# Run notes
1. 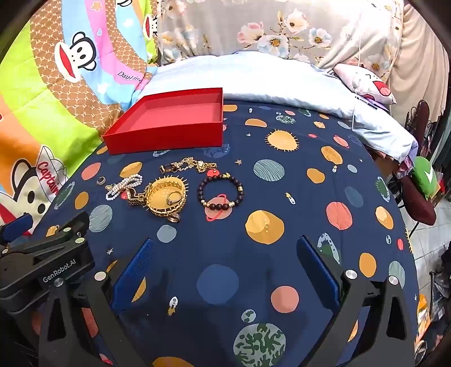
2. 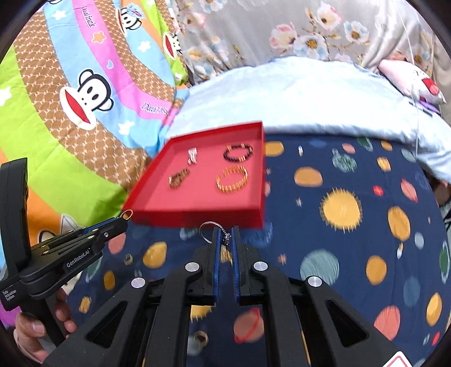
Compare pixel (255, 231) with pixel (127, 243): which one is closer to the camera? Pixel (255, 231).
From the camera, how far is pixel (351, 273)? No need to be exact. 15 centimetres.
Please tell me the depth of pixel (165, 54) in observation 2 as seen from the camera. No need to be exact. 69 centimetres.
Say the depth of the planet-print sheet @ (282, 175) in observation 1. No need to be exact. 26 centimetres.
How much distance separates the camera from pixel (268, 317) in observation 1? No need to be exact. 13 centimetres.
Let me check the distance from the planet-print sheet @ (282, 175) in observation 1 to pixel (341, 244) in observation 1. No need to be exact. 14 centimetres.
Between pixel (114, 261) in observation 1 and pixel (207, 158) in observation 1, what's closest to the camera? Pixel (114, 261) in observation 1.
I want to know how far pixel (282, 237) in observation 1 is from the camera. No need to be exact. 19 centimetres.
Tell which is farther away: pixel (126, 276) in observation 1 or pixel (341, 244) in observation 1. Pixel (341, 244) in observation 1.
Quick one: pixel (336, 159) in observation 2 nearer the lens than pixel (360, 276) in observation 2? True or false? False.
